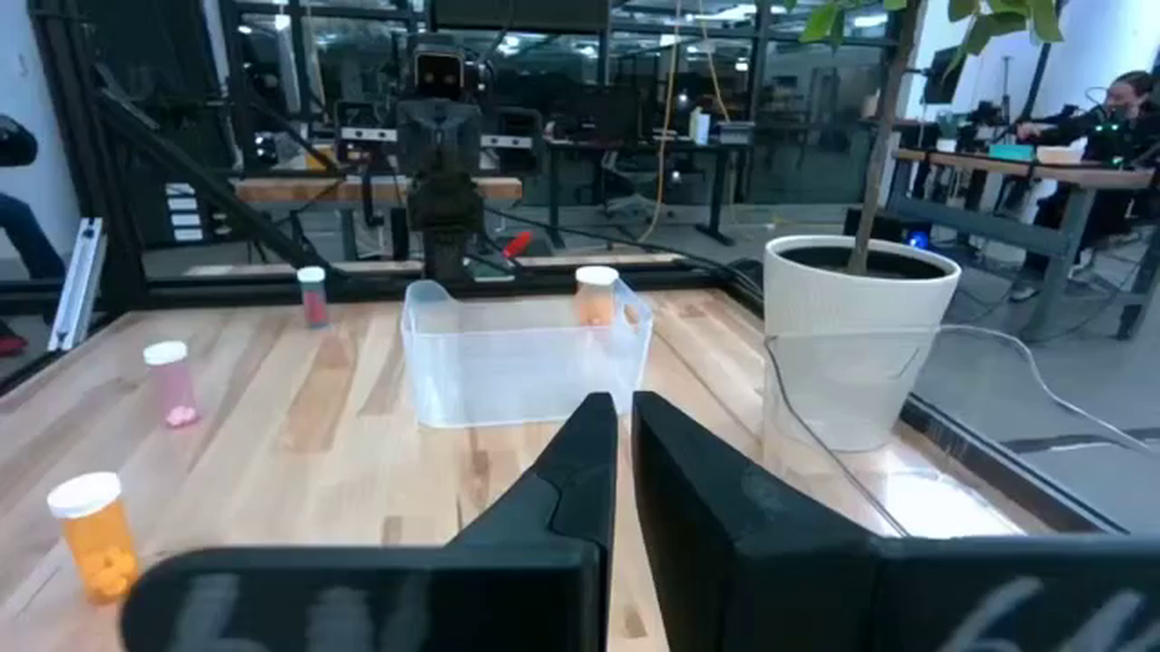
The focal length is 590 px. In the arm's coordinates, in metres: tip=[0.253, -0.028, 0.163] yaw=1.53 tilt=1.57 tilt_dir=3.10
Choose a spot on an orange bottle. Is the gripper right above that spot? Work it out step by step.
Orange bottle: at (86, 506)
Spot straight below the gripper: below the image
Gap right in the image ≈ -0.231 m
Gap up in the image ≈ 0.126 m
Image right, in the arm's axes = (cos(yaw), sin(yaw)) = (cos(1.53), sin(1.53)) = (0.041, 0.999)
Image up, in the arm's axes = (-sin(yaw), cos(yaw)) = (-0.999, 0.041)
Move = gap right × image right + gap up × image up = -0.231 × (0.041, 0.999) + 0.126 × (-0.999, 0.041) = (-0.135, -0.226) m
Target = tip + move = (0.253, -0.028) + (-0.135, -0.226) = (0.118, -0.254) m
Length of the move = √((-0.135)² + (-0.226)²) = 0.263 m
Lined up (within 0.02 m)? 0.263 ≥ 0.02, so no
